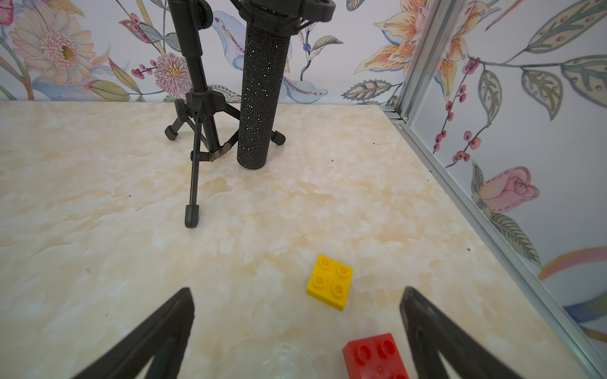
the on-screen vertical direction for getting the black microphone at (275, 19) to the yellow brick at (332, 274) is down
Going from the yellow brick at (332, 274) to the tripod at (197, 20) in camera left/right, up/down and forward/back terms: 11.8cm left, 20.7cm up and 0.5cm forward.
